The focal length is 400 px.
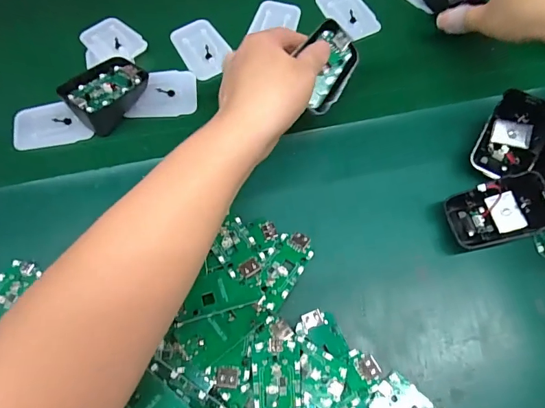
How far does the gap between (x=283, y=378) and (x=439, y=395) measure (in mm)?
107

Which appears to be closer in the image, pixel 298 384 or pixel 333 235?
pixel 298 384

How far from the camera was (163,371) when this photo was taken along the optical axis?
0.843 feet

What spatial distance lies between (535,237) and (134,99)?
0.352 meters

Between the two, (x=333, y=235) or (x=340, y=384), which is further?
(x=333, y=235)

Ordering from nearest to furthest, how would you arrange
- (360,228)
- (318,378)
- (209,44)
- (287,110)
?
(287,110) < (318,378) < (360,228) < (209,44)

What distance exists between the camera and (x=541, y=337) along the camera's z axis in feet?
0.947

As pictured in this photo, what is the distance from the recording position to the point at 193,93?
1.206ft

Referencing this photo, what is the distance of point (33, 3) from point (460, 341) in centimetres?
150.3

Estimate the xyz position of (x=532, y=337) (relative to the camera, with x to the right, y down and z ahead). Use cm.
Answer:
(18.9, 9.7, 28.9)

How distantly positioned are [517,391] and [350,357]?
0.120 metres

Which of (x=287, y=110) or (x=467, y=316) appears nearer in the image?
(x=287, y=110)

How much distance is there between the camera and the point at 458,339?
0.283 metres

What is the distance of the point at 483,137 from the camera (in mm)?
317

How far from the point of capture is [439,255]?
0.299 meters

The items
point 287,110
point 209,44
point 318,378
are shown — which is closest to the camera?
point 287,110

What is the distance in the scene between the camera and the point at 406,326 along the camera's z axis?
0.935ft

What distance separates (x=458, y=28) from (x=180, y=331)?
13.26 inches

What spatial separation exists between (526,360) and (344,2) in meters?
0.358

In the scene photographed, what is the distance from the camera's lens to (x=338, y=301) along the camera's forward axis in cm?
29.4

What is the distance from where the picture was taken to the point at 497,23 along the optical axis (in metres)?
0.303

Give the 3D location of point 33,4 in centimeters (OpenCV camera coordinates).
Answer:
(-75.3, -62.8, 125.5)

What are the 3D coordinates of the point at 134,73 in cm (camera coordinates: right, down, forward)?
(-12.4, -11.7, 35.8)
